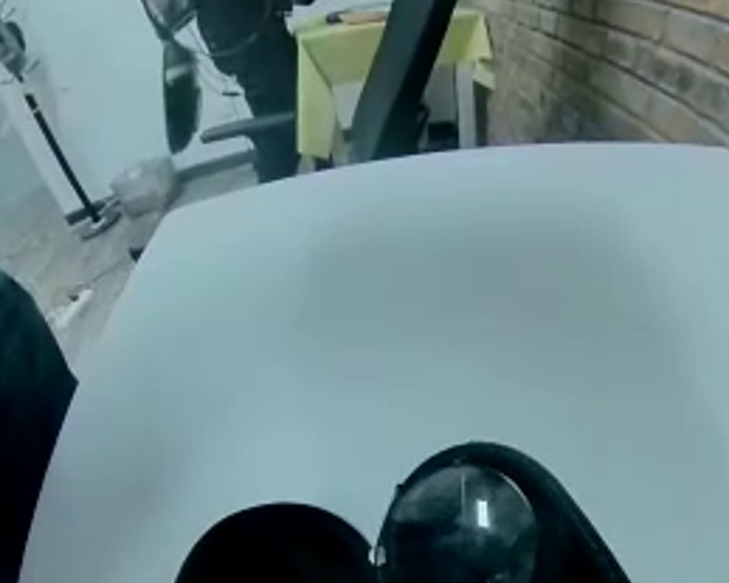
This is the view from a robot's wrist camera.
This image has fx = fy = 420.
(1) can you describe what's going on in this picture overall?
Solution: a smooth, pale tabletop takes up most of the view, with dark rounded parts of the gripper poking in at the bottom. behind it there's a room with a brick wall on the right, a small cloth-covered table, and someone or something in dark clothing near the back. the floor shows on the left, along with a thin dark pole on a base.
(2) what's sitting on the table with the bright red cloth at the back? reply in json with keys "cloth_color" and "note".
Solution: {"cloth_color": "yellow-green", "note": "the cloth isn't red, and there's a flat, brownish and dark item on top that's hard to identify"}
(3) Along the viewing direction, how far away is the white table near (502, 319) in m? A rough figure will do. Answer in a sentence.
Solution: It's 0.22 m away.
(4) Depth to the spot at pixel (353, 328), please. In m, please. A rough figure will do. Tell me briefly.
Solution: 0.24 m or so.
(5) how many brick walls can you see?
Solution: just one
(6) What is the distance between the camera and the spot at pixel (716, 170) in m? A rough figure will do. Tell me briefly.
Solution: About 0.34 m from the camera.
